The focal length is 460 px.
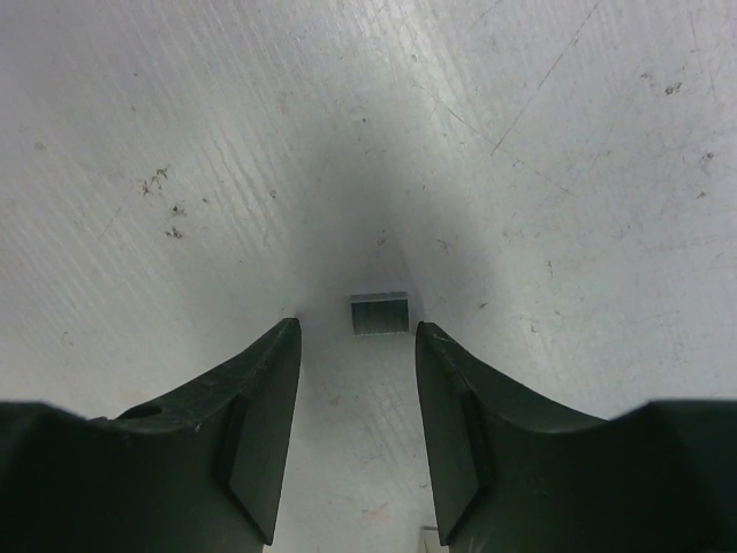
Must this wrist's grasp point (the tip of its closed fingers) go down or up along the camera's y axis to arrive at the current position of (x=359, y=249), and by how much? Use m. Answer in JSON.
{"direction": "up", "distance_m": 0.027}

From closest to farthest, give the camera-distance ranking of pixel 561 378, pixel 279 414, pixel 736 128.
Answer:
pixel 279 414 < pixel 736 128 < pixel 561 378

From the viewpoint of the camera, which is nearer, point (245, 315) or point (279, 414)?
point (279, 414)

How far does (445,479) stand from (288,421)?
47 millimetres

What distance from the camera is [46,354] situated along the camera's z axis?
15.9 centimetres

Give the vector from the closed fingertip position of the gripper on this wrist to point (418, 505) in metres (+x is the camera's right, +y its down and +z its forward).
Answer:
(0.024, 0.072, 0.029)

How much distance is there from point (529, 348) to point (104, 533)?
138 mm

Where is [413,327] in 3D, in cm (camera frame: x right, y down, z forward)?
(1.6, 1.8, 15.3)

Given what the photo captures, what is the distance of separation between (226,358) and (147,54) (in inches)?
3.83

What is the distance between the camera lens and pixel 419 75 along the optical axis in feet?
0.417

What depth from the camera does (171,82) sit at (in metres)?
0.129

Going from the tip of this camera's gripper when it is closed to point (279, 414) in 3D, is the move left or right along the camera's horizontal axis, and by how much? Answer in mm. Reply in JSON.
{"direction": "left", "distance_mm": 18}

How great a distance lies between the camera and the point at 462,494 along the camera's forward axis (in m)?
0.081

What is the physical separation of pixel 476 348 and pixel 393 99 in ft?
0.279

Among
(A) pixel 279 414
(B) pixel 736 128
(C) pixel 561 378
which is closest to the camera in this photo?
(A) pixel 279 414

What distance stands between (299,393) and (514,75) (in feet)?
0.405

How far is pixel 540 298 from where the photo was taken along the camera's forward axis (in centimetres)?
14.9

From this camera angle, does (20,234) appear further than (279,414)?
Yes

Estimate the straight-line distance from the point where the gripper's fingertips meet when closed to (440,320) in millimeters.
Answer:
28

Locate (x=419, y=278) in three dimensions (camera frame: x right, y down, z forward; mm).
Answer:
(17, 1, 147)

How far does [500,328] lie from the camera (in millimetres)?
153

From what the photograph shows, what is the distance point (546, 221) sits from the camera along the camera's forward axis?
14.1 centimetres

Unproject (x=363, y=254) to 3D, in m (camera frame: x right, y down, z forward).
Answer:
(-0.001, -0.007, 0.145)

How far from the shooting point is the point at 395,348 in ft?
0.510

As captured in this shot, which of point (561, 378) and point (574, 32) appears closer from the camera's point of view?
point (574, 32)

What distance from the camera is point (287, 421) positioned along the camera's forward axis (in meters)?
0.122

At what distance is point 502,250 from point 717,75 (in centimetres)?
7.6
